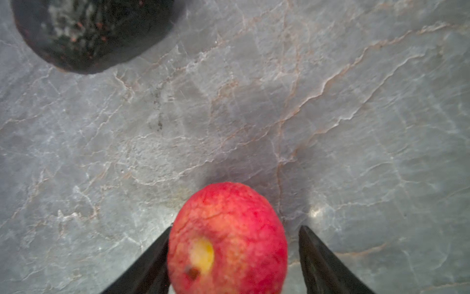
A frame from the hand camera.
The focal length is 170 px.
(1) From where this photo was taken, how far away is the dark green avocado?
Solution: 74 millimeters.
